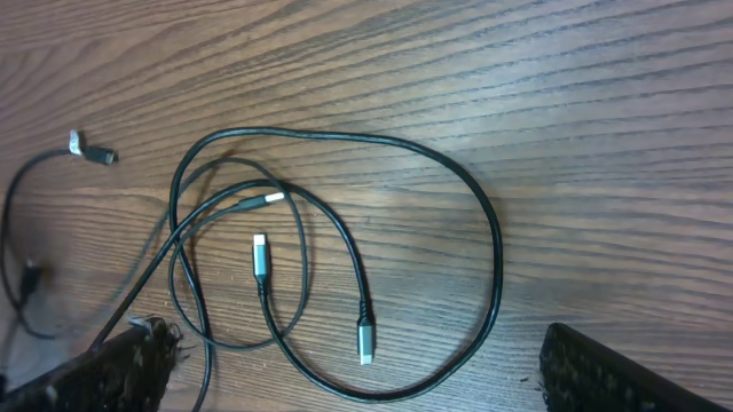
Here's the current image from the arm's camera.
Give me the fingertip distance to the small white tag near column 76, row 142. 12.6 inches
